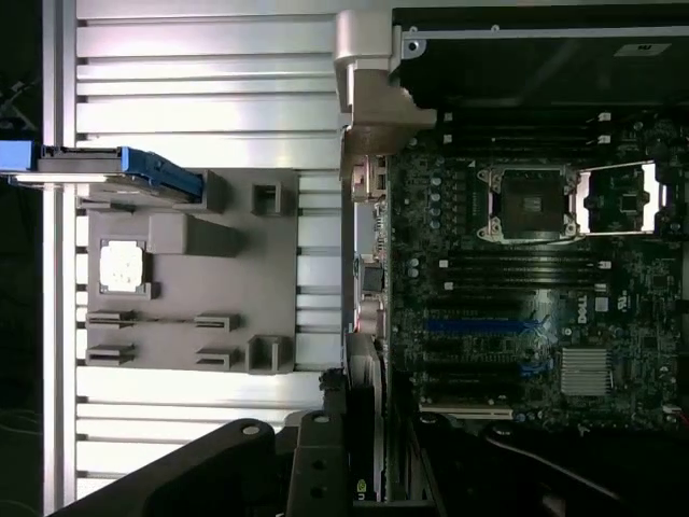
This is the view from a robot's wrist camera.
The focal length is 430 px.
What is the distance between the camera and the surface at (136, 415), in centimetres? The surface at (136, 415) sits about 44.4 cm away.
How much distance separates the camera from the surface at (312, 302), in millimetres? Somewhere near 431 mm.
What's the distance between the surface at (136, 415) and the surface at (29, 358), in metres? Just about 1.109 m.
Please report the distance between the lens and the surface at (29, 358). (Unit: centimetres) 126.8 cm.
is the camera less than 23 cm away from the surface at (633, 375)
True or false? false
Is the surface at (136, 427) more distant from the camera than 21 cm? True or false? true
